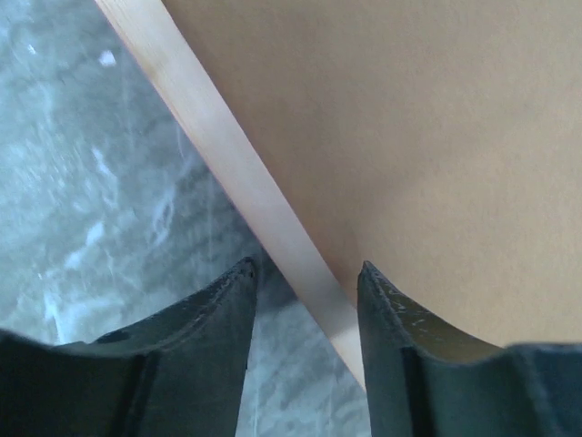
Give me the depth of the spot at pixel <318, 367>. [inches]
7
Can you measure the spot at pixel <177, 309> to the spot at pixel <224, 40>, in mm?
85
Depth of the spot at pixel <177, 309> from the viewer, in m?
0.10
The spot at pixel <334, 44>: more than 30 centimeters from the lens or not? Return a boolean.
false
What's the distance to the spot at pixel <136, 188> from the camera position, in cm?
14
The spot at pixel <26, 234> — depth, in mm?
130
